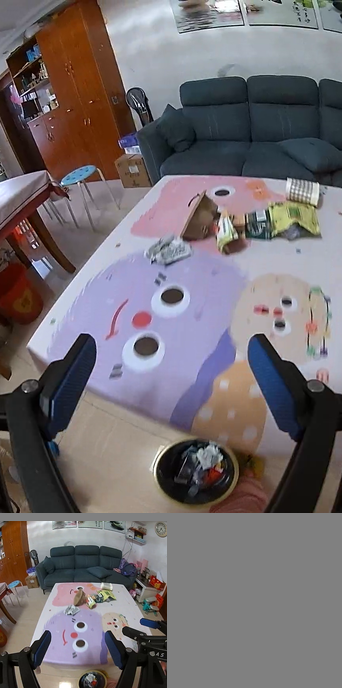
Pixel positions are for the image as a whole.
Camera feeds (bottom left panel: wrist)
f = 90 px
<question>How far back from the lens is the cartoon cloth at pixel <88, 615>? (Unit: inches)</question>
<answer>19.1 inches, roughly.</answer>
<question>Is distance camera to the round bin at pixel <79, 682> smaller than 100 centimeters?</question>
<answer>yes</answer>
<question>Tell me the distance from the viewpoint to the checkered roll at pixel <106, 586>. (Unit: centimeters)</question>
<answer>67.2 centimeters from the camera.</answer>
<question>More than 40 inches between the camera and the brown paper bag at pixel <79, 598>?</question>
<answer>no</answer>
